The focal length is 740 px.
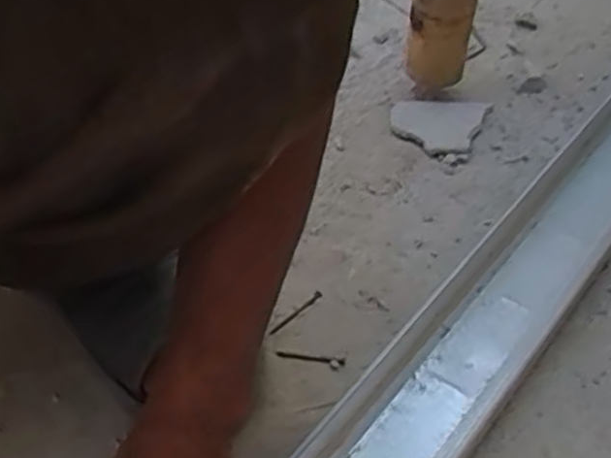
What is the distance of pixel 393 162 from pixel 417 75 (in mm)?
93

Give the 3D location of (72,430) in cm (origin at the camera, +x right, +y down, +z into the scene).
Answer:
(-15.1, 13.0, 46.8)

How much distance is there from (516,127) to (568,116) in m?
0.056

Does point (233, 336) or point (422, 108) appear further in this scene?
point (422, 108)

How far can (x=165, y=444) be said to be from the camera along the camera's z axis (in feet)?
1.153

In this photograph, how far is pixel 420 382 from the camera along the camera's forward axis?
0.484 metres

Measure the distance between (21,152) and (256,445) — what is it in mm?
286

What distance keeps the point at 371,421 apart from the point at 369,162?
0.896 ft

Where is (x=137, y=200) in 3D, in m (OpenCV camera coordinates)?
(-0.058, -0.010, 0.253)

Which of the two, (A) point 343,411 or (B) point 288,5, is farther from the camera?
(A) point 343,411

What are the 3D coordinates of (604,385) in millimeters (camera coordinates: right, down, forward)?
(201, 105, 492)

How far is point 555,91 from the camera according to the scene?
734 millimetres

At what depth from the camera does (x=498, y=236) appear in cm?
59.7

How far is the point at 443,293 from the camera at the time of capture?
21.80 inches

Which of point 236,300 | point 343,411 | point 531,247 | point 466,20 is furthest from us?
point 466,20

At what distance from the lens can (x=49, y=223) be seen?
11.50 inches

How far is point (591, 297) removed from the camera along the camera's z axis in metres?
0.553

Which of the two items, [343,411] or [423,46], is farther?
[423,46]

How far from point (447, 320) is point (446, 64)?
0.905ft

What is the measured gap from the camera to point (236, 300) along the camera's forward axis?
36.8 cm

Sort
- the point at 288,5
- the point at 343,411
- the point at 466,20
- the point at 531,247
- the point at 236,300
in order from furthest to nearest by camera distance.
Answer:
the point at 466,20, the point at 531,247, the point at 343,411, the point at 236,300, the point at 288,5

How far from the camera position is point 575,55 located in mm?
769
